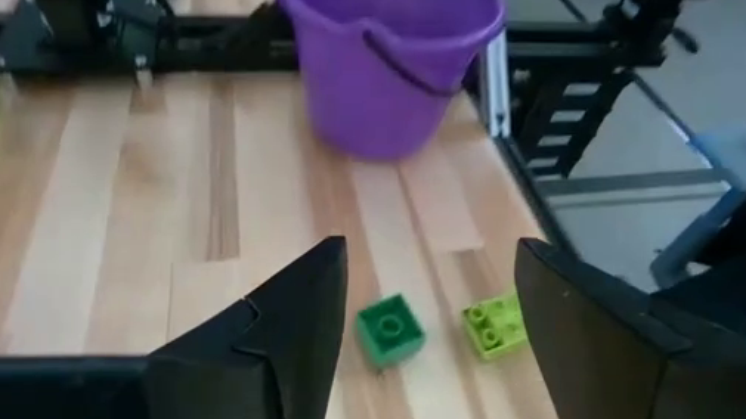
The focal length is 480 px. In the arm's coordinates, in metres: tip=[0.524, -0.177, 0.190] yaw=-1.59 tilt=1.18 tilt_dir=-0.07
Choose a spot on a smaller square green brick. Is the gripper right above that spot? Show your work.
Smaller square green brick: pixel (392, 335)
Where the gripper would land: below the picture
Gap right in the picture ≈ 0.010 m
Gap up in the picture ≈ 0.078 m
Picture right, in the arm's axes = (cos(yaw), sin(yaw)) = (cos(-1.59), sin(-1.59)) = (-0.019, -1.000)
Picture up, in the arm's axes = (-sin(yaw), cos(yaw)) = (1.000, -0.019)
Move = gap right · picture right + gap up · picture up = 0.010 · (-0.019, -1.000) + 0.078 · (1.000, -0.019) = (0.078, -0.011) m
New position = tip + move = (0.524, -0.177) + (0.078, -0.011) = (0.602, -0.188) m
Distance to move = √(0.078² + (-0.011)²) = 0.079 m
Lined up (within 0.02 m)? 0.079 ≥ 0.02, so no
